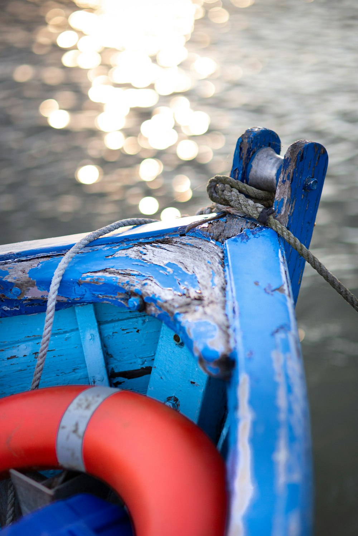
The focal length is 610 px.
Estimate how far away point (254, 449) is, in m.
0.69
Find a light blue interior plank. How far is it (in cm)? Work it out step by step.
Position in the image: (187, 385)
Endpoints: (158, 343), (220, 431)
Size in the image = sqrt((220 - 158)**2 + (431 - 343)**2) = 108 px
Actual size ~ 18.0 cm
Distance from the camera = focal length * actual size / size in the image = 610 * 18.0 / 108 = 101.7 cm
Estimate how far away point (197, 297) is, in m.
0.85
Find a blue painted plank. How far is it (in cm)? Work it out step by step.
Position in the image: (299, 200)
Endpoints: (294, 301), (305, 142)
Size in the image = sqrt((305 - 294)**2 + (301 - 142)**2) = 159 px
Actual size ~ 26.2 cm
Distance from the camera = focal length * actual size / size in the image = 610 * 26.2 / 159 = 100.5 cm
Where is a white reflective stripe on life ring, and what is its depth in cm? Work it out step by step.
Position in the image: (78, 426)
Endpoints: (61, 465), (95, 386)
Size in the image = sqrt((95 - 61)**2 + (465 - 386)**2) = 86 px
Actual size ~ 11.8 cm
Distance from the camera = focal length * actual size / size in the image = 610 * 11.8 / 86 = 83.7 cm
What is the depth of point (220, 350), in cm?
75.4
